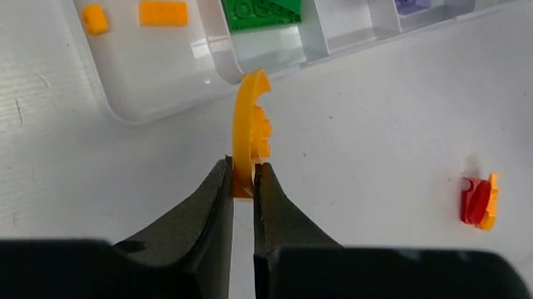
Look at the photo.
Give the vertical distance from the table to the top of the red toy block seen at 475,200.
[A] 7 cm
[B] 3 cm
B
